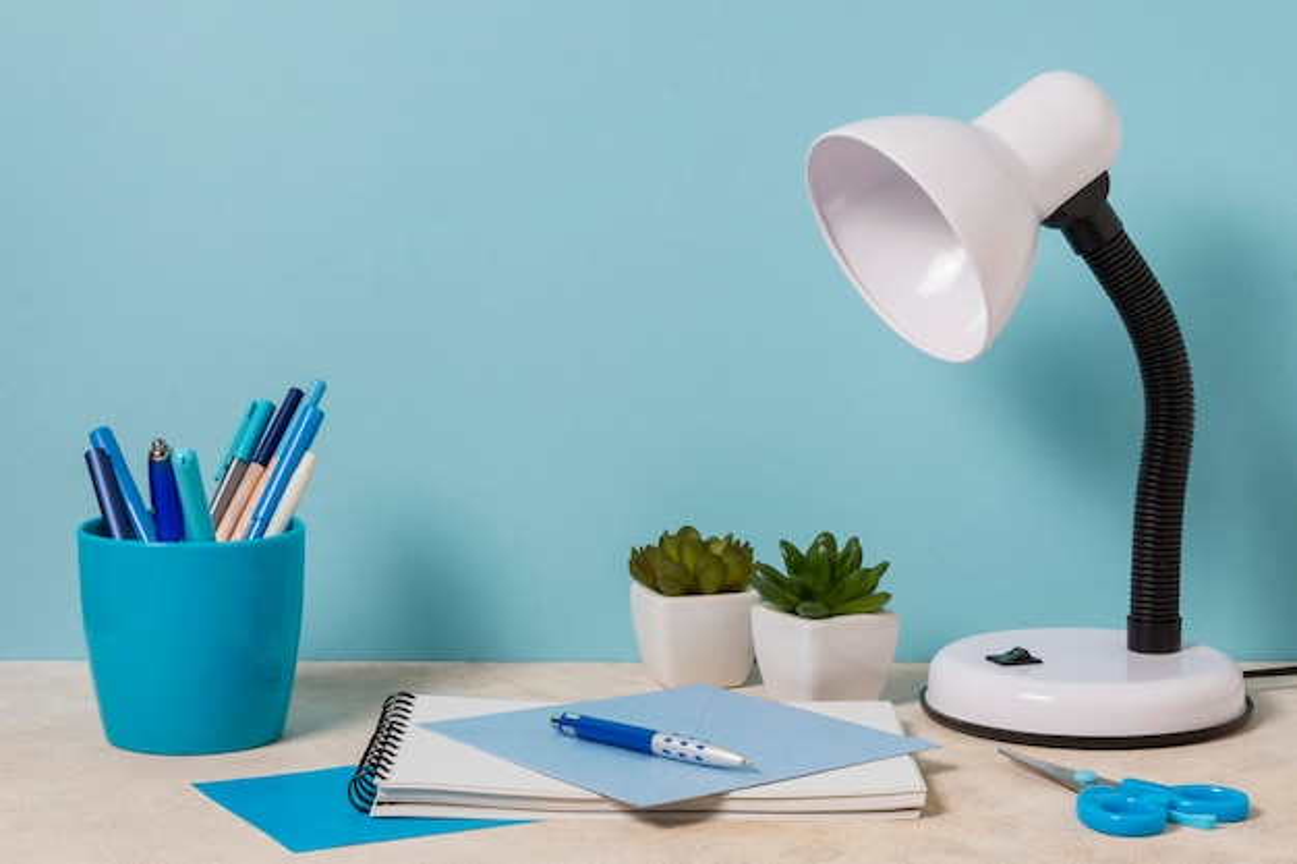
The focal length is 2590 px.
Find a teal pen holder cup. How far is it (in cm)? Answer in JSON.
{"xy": [191, 639], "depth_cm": 127.3}
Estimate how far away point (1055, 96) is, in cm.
127.9
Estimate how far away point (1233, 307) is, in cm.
148.2
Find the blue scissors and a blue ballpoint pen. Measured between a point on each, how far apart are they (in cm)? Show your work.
Blue scissors: at (1140, 800), depth ≈ 116.6 cm
Blue ballpoint pen: at (649, 742), depth ≈ 120.5 cm
Difference in the image plane ≈ 22.2 cm
Depth difference = 120.5 - 116.6 = 3.9 cm
Straight-line distance = √(difference in the image plane² + depth difference²) = √(22.2² + 3.9²) = 22.5 cm
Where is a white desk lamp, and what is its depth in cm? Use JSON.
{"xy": [958, 303], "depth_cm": 131.9}
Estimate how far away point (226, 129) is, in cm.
147.9
